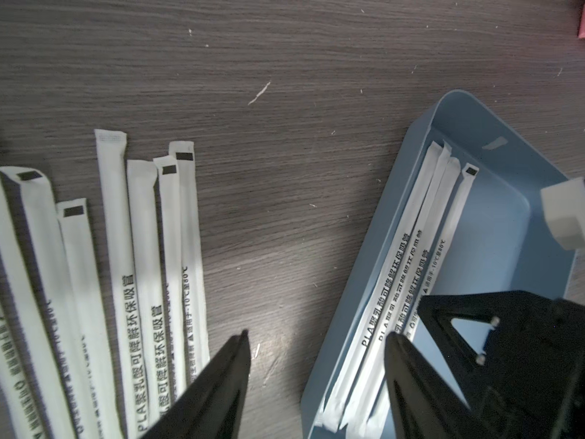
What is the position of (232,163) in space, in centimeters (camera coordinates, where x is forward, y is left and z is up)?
(17.3, 4.1, 3.7)

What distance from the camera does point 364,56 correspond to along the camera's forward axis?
0.195 metres

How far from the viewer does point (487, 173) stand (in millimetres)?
221

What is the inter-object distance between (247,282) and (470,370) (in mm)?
140

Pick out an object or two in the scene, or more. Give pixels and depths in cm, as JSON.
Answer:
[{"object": "table", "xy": [297, 114], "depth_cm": 18.3}]

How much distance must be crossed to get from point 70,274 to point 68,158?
0.206 ft

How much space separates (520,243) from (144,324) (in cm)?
33.1

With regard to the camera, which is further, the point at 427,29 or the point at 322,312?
the point at 427,29

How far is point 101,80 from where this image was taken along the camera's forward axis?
0.510ft

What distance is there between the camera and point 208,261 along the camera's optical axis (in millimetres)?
170

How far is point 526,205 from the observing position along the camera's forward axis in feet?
0.761

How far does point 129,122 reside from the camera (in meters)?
0.159

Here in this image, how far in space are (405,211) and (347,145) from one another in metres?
0.069

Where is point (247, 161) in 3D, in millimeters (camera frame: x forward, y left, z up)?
(175, 31, 38)

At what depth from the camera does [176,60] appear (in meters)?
0.164

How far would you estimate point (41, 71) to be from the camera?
0.149 m

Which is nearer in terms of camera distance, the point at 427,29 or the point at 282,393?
the point at 282,393
